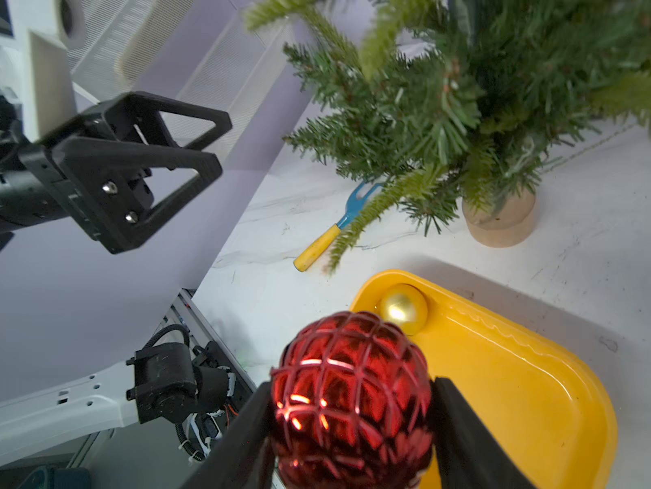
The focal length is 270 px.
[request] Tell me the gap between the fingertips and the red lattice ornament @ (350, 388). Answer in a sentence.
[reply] The distance separating the red lattice ornament @ (350, 388) from the fingertips is 2.8 cm.
